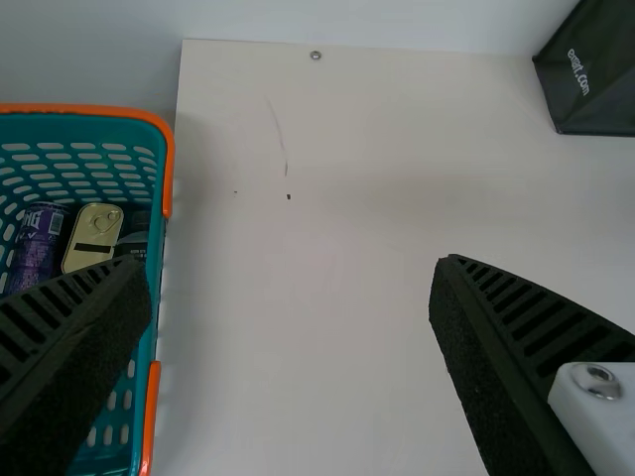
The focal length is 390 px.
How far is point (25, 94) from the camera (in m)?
0.568
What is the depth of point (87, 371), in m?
0.082
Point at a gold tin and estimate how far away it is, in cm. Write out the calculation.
Location: (94, 239)
Edges: (71, 234), (114, 246)
Span in pixels = √((114 - 71)² + (246 - 234)²) = 45 px
True span ≈ 5.7 cm
Depth = focal length · true span / span in pixels = 390 · 5.7 / 45 = 49.4 cm
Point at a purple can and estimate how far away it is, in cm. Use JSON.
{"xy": [37, 247], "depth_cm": 46.1}
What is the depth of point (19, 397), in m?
0.066
